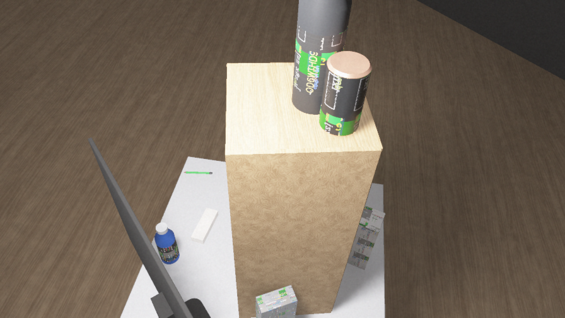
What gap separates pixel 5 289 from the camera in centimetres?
204.4

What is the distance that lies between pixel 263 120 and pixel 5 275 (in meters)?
2.040

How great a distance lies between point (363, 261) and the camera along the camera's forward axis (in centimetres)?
118.6

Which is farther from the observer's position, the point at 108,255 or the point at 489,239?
the point at 489,239

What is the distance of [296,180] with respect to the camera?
0.700m

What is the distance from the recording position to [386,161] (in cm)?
272.4

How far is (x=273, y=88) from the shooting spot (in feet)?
2.485

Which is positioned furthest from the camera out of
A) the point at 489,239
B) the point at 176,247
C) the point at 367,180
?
the point at 489,239

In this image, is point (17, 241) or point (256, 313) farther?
point (17, 241)

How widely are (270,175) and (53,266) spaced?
191.7cm

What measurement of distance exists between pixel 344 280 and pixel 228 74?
0.704 m

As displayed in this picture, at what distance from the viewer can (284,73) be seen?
790 millimetres

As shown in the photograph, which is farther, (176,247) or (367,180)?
(176,247)

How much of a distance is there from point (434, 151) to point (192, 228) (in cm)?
201.3

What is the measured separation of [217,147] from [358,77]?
2221 millimetres

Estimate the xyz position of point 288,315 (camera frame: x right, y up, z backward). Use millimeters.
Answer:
(14, -375, -1004)

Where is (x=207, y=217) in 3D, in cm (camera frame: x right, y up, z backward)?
(-22.9, -17.9, -129.0)

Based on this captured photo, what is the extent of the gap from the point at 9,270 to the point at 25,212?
14.08 inches

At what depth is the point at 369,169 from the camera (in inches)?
27.32

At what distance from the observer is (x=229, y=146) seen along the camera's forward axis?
65.5 cm

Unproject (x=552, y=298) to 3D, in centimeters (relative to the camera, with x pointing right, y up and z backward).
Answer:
(137.0, -70.8, -212.9)

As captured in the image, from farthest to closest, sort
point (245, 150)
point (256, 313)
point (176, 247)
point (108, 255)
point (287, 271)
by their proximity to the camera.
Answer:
point (108, 255) > point (176, 247) > point (256, 313) > point (287, 271) > point (245, 150)

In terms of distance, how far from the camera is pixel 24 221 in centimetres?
230.6
